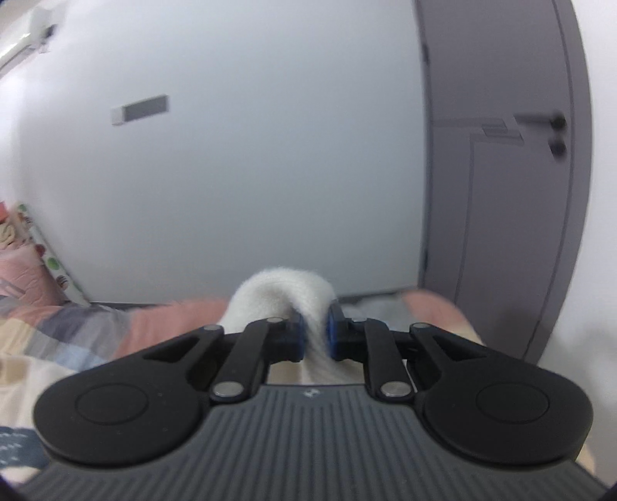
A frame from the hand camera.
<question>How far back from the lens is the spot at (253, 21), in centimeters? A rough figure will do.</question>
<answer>115cm</answer>
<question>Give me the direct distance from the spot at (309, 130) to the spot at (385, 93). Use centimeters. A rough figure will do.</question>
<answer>45cm</answer>
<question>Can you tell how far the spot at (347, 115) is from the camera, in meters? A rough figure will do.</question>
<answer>1.34m</answer>
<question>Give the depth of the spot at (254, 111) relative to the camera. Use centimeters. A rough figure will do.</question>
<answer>129cm</answer>
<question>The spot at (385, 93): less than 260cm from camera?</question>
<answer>yes</answer>
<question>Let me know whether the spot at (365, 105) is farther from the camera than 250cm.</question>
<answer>no</answer>
